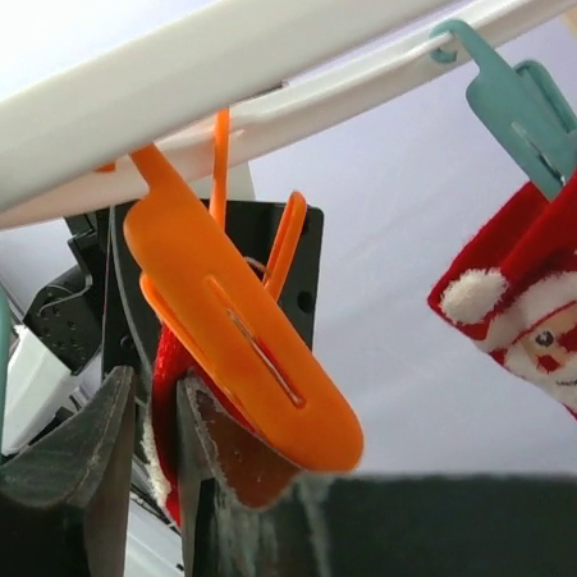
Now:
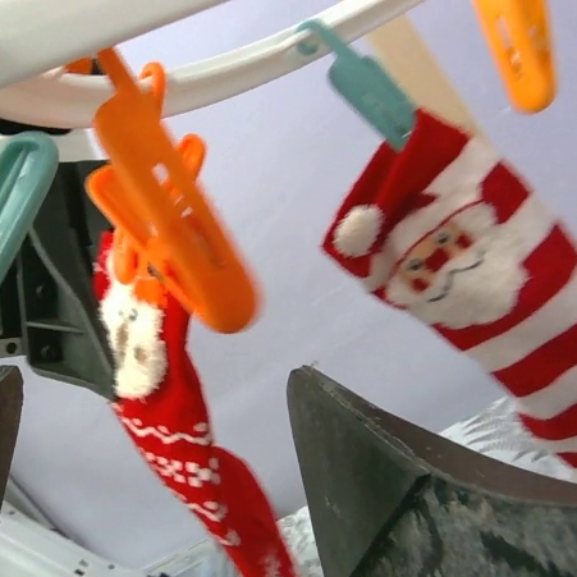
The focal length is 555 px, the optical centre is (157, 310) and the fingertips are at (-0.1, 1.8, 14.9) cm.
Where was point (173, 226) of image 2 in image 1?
[239, 351]
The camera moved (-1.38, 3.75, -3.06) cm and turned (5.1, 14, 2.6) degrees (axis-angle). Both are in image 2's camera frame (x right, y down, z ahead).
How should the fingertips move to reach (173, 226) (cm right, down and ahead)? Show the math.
Match in image 1: (239, 351)
Lens distortion: small
Without the rotation = (239, 351) rotated by (-5.1, -14, -2.6) degrees = (106, 400)
Parallax in y = 400 − 226 = 174 px
Pixels from centre = 400 − 310 = 90 px
Depth = (focal length × move down − pixels from centre × move ahead) / parallax = (555 × 3.75 − 90 × (-3.06)) / 174 = (2081.25 − (-275.4)) / 174 = 2356.65 / 174 = 13.5 cm
Right of the camera = (x − centre x) × depth / focal length = (173 − 157) × 13.5 / 555 = 0.4 cm
Down from the camera = (y − centre y) × depth / focal length = (226 − 310) × 13.5 / 555 = -2.0 cm
From the fingertips = (right, down, depth) − fingertips = (0.4, -2.0, 13.5) − (-0.1, 1.8, 14.9) = (0.5, -3.8, -1.4) cm
Between the fingers? no
